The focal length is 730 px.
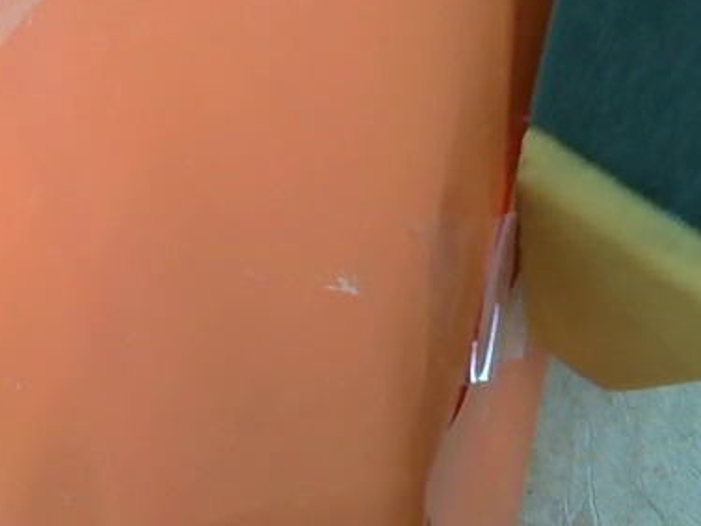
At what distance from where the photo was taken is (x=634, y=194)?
0.244ft

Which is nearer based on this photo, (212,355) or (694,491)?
(212,355)

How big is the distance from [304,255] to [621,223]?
0.111 ft

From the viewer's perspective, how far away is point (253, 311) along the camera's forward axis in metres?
0.087

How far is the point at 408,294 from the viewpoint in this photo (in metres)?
0.079

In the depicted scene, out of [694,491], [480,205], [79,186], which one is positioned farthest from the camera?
[694,491]

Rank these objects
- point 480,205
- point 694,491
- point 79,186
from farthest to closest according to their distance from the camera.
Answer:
point 694,491
point 79,186
point 480,205

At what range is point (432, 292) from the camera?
0.259 ft

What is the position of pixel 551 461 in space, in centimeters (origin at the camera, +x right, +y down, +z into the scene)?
(3.8, 3.8, 14.1)

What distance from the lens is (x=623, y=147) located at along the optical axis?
0.073m

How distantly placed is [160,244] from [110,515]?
0.037 metres

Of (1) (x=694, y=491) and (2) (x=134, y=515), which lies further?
(1) (x=694, y=491)

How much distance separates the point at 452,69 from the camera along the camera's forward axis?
3.38 inches

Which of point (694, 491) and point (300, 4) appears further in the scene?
point (694, 491)

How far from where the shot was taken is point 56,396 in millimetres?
100

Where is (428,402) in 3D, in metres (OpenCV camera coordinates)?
(0.008, 0.015, 0.076)

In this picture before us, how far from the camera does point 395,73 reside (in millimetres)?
88

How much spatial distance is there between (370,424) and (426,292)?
0.015 meters

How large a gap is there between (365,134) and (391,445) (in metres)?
0.036

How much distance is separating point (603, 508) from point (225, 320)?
8.6 centimetres

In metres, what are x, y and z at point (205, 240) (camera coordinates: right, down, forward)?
(-0.019, -0.003, 0.093)

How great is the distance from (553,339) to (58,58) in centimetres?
8.9

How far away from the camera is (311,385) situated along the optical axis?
8.1 cm
